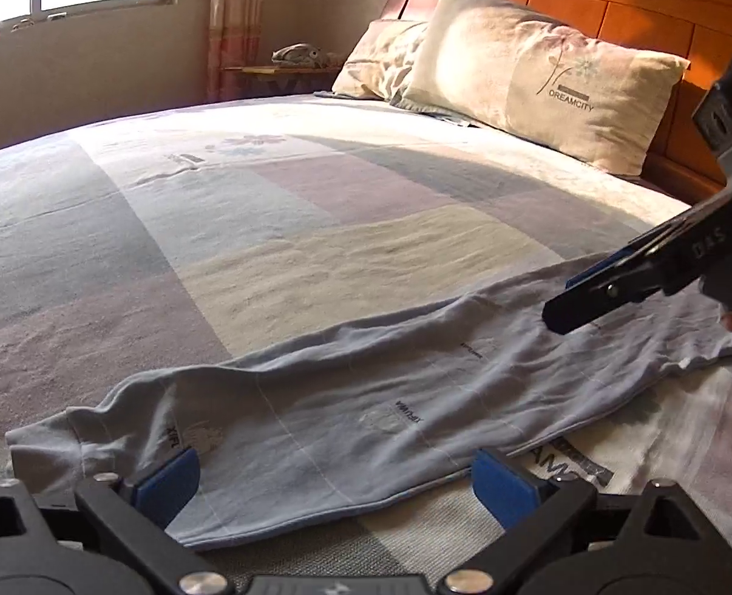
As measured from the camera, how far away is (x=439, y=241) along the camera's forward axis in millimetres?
432

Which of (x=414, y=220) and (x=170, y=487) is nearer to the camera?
(x=170, y=487)

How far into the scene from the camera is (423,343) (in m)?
0.28

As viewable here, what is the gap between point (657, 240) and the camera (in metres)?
0.17

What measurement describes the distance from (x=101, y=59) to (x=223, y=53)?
596mm

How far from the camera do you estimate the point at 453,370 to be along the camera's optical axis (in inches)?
10.62

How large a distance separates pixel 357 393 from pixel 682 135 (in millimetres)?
1082

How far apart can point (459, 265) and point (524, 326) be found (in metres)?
0.09

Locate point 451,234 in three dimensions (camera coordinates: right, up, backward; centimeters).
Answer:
(8.6, 6.4, -44.8)

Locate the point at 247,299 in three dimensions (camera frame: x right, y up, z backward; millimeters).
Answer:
(-82, -1, -306)

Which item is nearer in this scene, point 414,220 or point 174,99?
point 414,220

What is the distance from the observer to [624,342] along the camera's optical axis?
1.062 ft

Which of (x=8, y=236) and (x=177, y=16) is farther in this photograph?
(x=177, y=16)

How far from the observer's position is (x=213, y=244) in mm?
374

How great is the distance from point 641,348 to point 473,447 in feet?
0.67

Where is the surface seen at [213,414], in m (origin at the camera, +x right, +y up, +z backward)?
(-0.075, -0.057, -0.208)

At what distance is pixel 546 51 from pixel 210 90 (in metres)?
1.69

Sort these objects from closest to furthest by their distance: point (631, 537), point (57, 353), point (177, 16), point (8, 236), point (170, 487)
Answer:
point (631, 537) → point (170, 487) → point (57, 353) → point (8, 236) → point (177, 16)

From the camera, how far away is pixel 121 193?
1.555 feet

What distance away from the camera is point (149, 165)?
0.58m

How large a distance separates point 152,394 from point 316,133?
2.294 ft

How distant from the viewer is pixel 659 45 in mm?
846

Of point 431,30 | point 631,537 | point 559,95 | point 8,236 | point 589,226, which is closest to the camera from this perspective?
point 631,537
